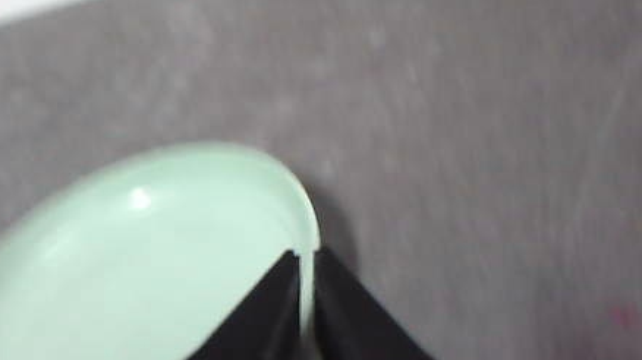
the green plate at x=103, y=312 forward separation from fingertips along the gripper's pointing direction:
16 cm
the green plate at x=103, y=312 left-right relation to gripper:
Left
